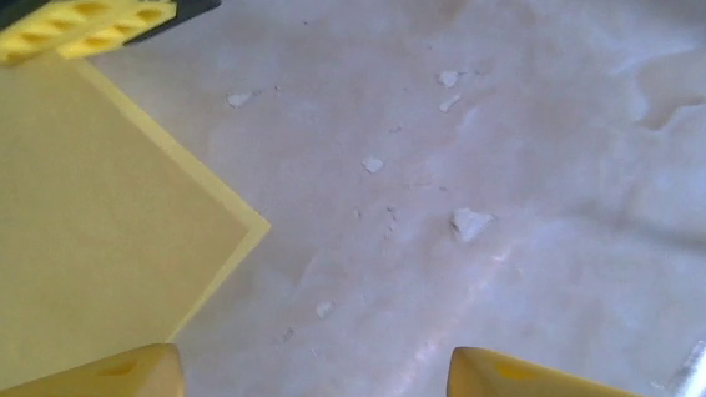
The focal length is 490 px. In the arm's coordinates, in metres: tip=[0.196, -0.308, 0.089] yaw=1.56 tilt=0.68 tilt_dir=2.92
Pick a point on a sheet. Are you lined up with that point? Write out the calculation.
Sheet: at (46, 239)
Where the gripper would land if lowered vertically: (276, 336)
Offset right in the picture ~ -0.072 m
Offset up in the picture ~ 0.029 m
Picture right, in the arm's axes = (cos(yaw), sin(yaw)) = (cos(1.56), sin(1.56)) = (0.011, 1.000)
Picture up, in the arm's axes = (-sin(yaw), cos(yaw)) = (-1.000, 0.011)
Move = offset right * picture right + offset up * picture up = -0.072 * (0.011, 1.000) + 0.029 * (-1.000, 0.011) = (-0.030, -0.072) m
Target = tip + move = (0.196, -0.308) + (-0.030, -0.072) = (0.166, -0.380) m
Distance to move = sqrt((-0.030)**2 + (-0.072)**2) = 0.078 m
Lined up (within 0.02 m)? 0.078 >= 0.02, so no
